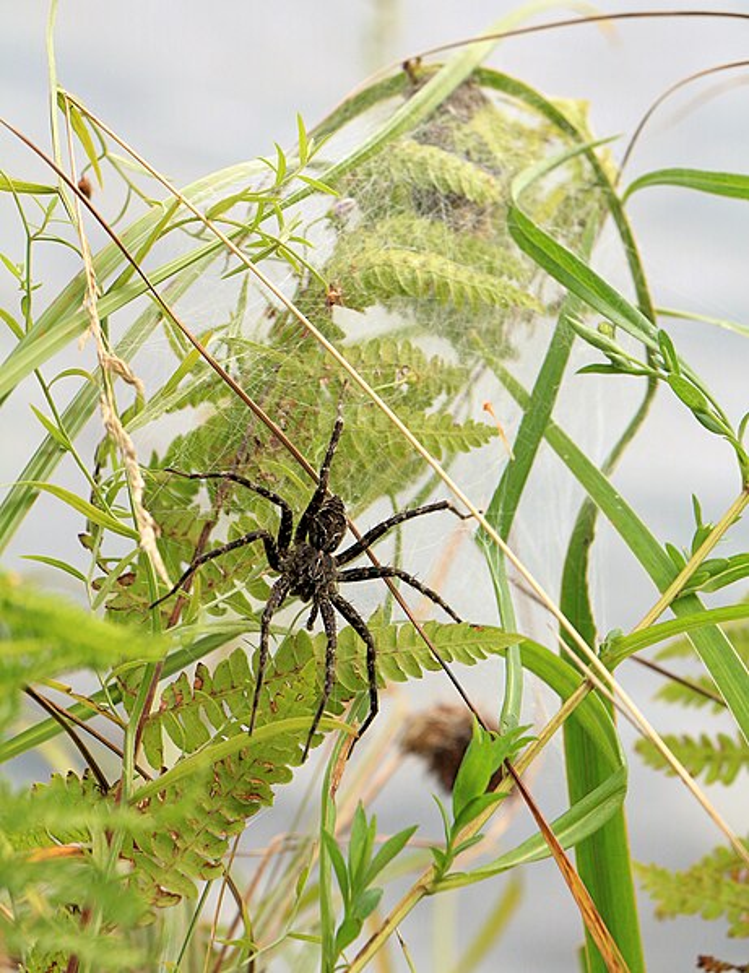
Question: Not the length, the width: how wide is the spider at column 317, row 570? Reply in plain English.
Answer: The width across the spider at column 317, row 570 works out to 7.4 centimeters.

